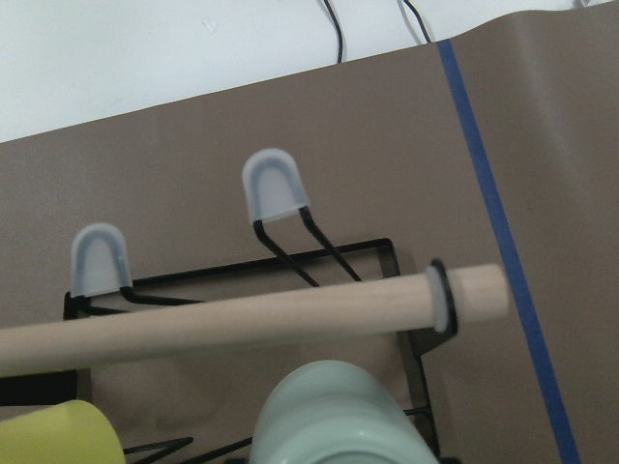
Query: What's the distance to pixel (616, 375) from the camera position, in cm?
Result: 26.6 cm.
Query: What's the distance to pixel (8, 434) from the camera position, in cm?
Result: 17.6 cm.
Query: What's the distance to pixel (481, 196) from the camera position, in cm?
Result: 31.1 cm.
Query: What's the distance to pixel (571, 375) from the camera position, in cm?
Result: 26.9 cm.
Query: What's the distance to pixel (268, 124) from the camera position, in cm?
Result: 35.4 cm.
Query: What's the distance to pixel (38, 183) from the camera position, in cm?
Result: 36.9 cm.
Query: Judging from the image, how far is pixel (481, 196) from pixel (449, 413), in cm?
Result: 14.5 cm.
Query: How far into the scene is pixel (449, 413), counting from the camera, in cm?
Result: 27.4 cm.
